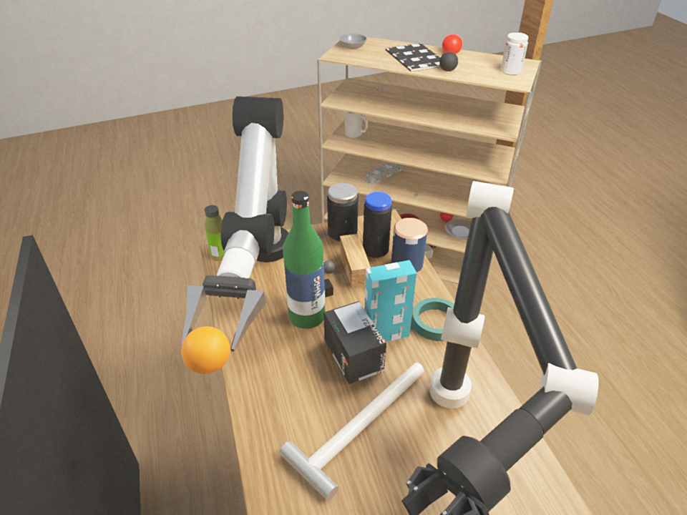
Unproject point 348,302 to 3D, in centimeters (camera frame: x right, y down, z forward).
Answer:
(1.0, 9.6, 118.6)

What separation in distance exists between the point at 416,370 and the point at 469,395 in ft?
0.335

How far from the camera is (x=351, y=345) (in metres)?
0.991

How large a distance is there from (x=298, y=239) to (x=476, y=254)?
12.82 inches

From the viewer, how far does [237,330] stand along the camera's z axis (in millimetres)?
919

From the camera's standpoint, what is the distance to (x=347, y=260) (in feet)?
3.999

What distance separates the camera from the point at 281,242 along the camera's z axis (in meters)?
1.283

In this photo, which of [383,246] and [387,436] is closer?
[387,436]

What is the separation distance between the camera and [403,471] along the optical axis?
0.896 metres

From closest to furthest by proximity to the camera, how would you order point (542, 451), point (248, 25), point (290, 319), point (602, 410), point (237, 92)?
point (542, 451) → point (290, 319) → point (602, 410) → point (248, 25) → point (237, 92)

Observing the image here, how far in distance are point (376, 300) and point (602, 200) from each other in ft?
7.907

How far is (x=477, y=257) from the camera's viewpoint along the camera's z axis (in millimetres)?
837

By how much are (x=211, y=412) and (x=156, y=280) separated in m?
0.787

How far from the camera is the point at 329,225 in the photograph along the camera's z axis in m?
1.326

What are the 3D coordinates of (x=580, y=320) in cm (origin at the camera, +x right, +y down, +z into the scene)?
(99.3, 26.5, 231.8)

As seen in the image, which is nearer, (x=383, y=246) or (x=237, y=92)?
(x=383, y=246)

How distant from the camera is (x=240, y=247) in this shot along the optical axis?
3.387 ft
